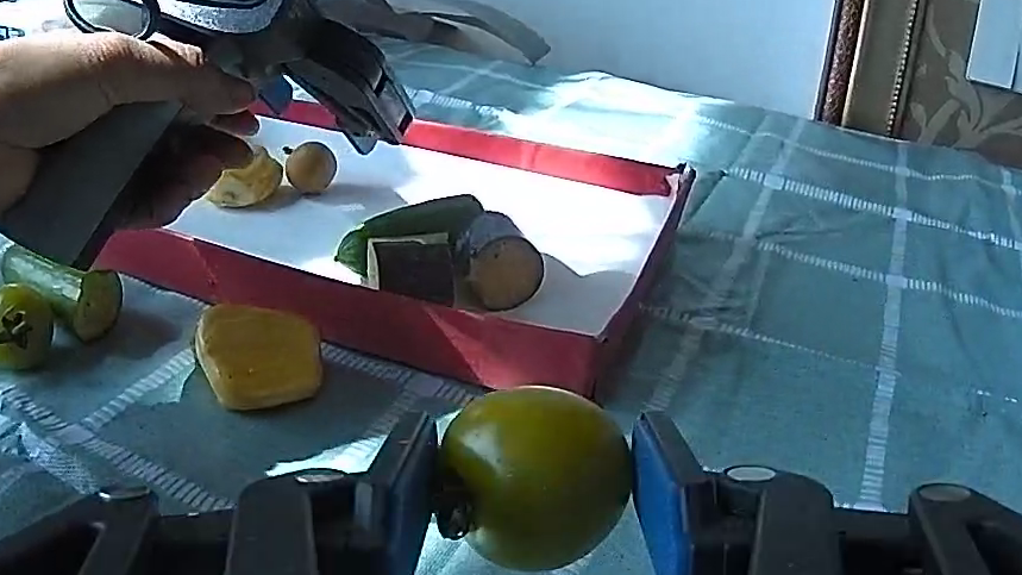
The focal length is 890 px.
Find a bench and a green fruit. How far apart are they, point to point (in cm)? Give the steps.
Bench: at (1019, 381), depth ~ 37.8 cm
Green fruit: at (539, 479), depth ~ 12.6 cm
Offset in the image plane ~ 23.5 cm
Depth offset = 37.8 - 12.6 = 25.2 cm
Straight-line distance = sqrt(offset in the image plane**2 + depth offset**2) = sqrt(23.5**2 + 25.2**2) = 34.5 cm
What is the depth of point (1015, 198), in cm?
60.2
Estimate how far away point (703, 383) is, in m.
0.36
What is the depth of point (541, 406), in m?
0.13
